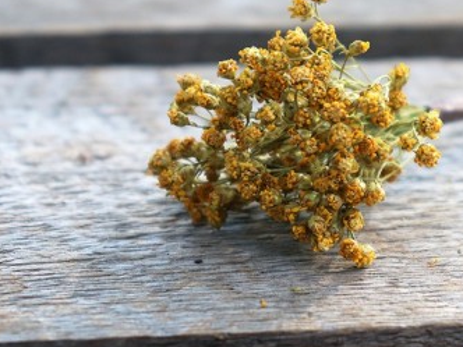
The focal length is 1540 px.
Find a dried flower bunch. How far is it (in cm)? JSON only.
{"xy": [294, 134], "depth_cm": 22.9}
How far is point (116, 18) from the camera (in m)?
0.316
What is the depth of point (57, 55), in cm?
30.4
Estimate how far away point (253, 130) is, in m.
0.228
